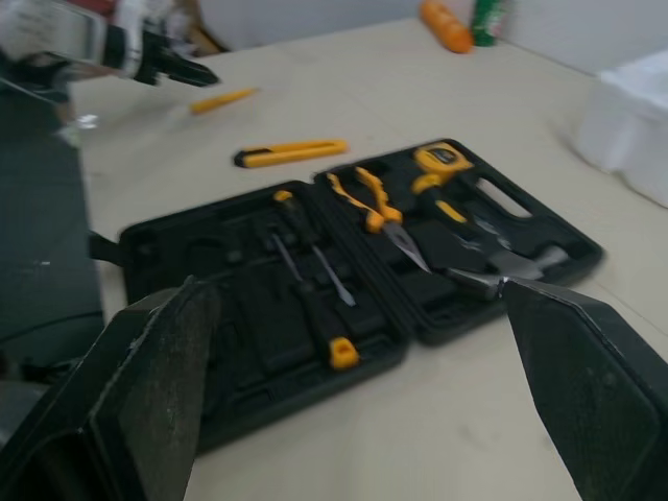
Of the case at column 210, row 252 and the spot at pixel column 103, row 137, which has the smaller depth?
the case at column 210, row 252
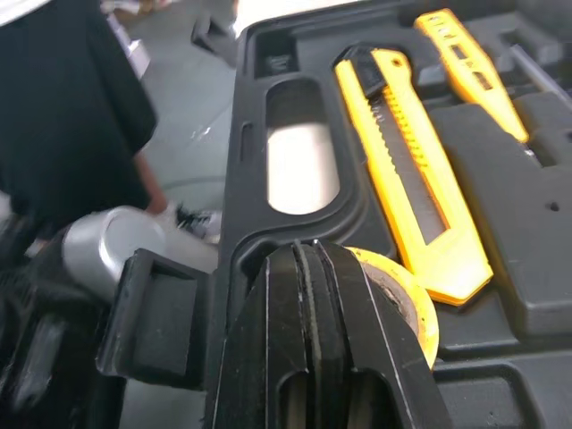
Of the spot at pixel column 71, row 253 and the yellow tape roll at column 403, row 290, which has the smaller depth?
the yellow tape roll at column 403, row 290
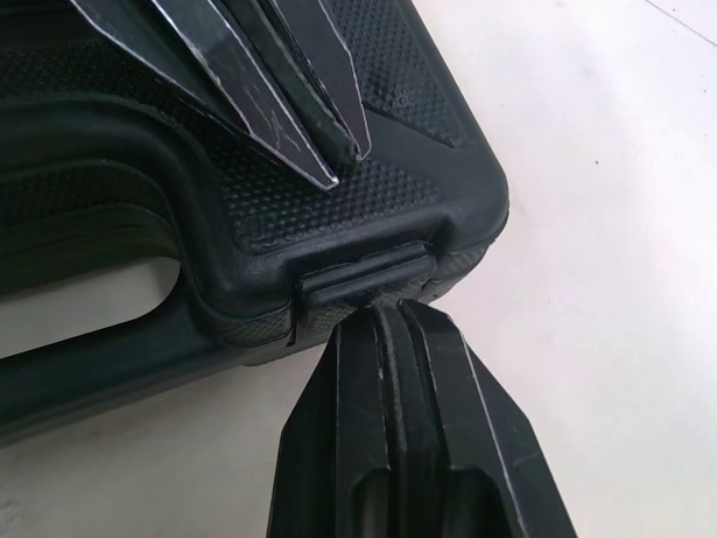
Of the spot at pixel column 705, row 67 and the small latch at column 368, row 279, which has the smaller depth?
the small latch at column 368, row 279
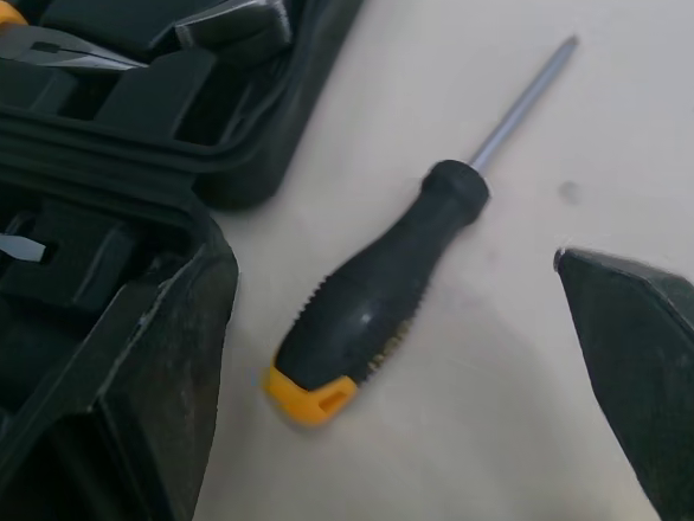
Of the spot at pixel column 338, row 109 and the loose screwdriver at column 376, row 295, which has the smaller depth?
the loose screwdriver at column 376, row 295
